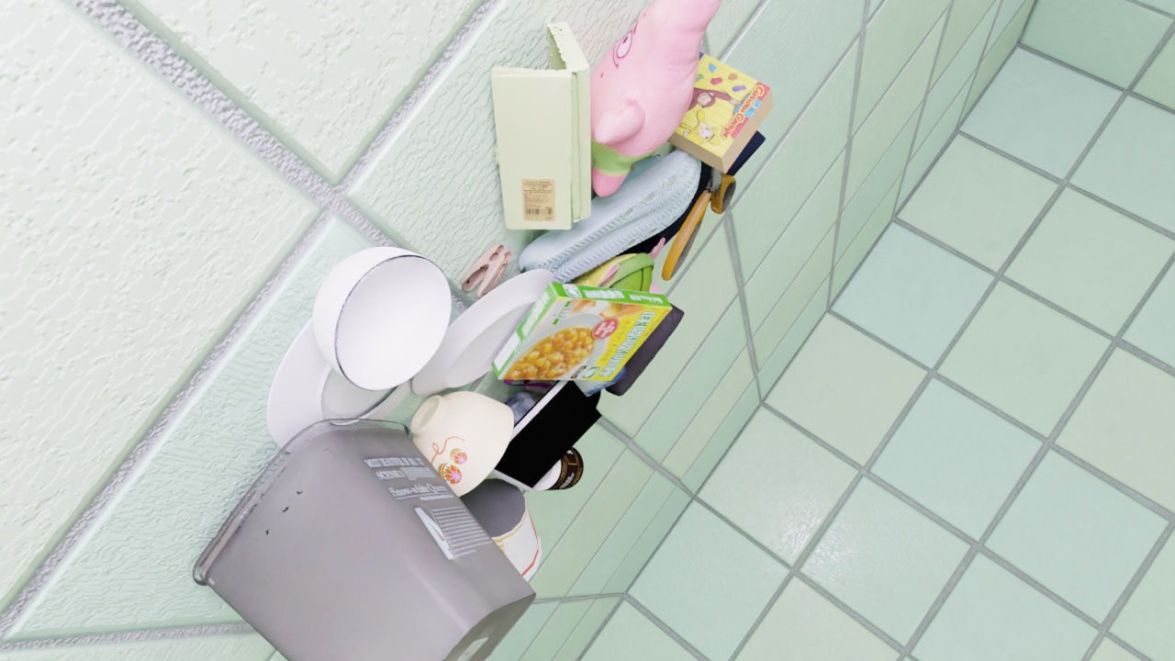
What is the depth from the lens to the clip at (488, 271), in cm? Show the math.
Edges: (503, 245), (465, 292)
Real span across the line of sight ≈ 6.0 cm
Span in the image = sqrt((503 - 465)^2 + (292 - 245)^2) = 60 px
Focal length ≈ 840 px
Distance = focal length * real span / span in the image = 840 * 6.0 / 60 = 84.0 cm
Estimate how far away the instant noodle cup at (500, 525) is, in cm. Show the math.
Edges: (470, 490), (535, 573)
Real span across the line of sight ≈ 14.6 cm
Span in the image = sqrt((535 - 470)^2 + (573 - 490)^2) = 105 px
Distance = focal length * real span / span in the image = 840 * 14.6 / 105 = 116.8 cm
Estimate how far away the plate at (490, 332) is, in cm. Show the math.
Edges: (414, 392), (551, 272)
Real span across the line of sight ≈ 19.1 cm
Span in the image = sqrt((551 - 414)^2 + (392 - 272)^2) = 182 px
Distance = focal length * real span / span in the image = 840 * 19.1 / 182 = 88.2 cm
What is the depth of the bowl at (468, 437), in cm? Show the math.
Edges: (429, 397), (490, 473)
Real span across the line of sight ≈ 10.4 cm
Span in the image = sqrt((490 - 429)^2 + (473 - 397)^2) = 97 px
Distance = focal length * real span / span in the image = 840 * 10.4 / 97 = 90.1 cm
